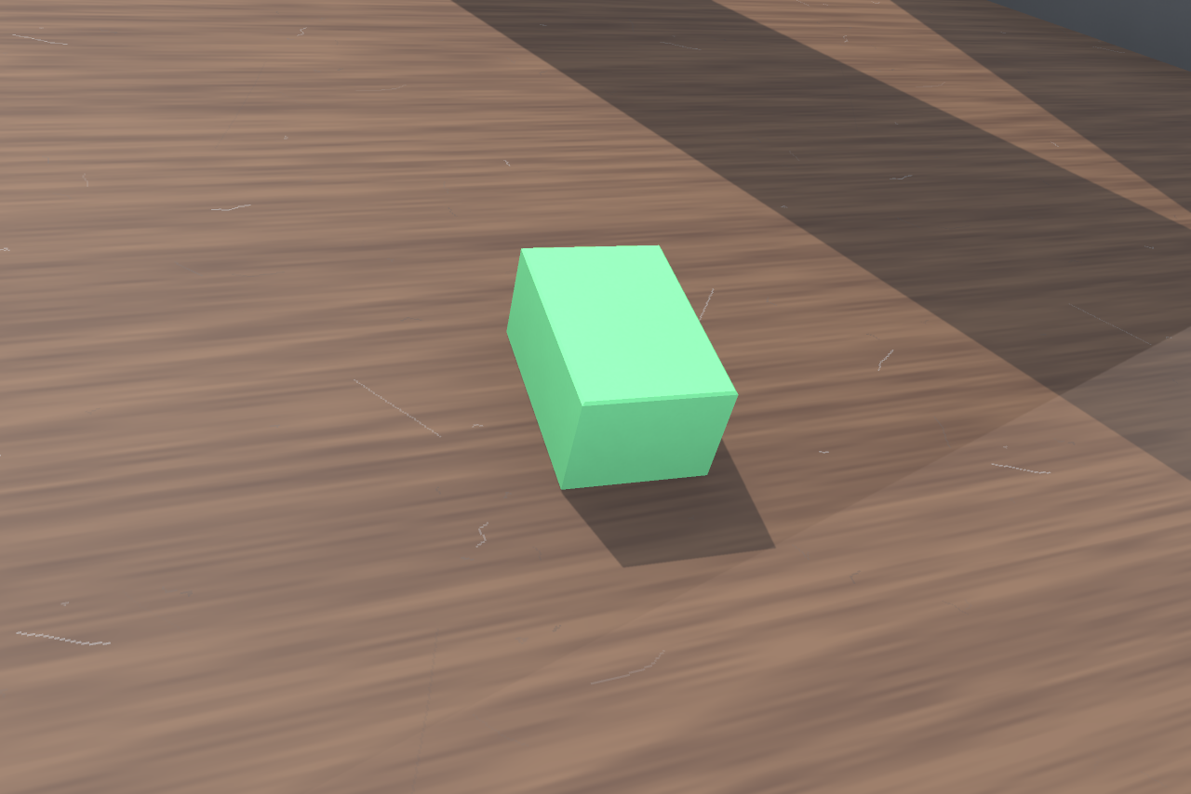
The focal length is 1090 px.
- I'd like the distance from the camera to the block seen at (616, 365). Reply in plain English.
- That's 198 millimeters.
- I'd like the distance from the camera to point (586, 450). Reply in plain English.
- That's 198 millimeters.
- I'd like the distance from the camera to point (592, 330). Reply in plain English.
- That's 204 millimeters.
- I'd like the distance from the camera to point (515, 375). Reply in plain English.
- That's 225 millimeters.
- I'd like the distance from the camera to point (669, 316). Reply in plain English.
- That's 211 millimeters.
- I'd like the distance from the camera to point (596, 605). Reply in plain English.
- That's 187 millimeters.
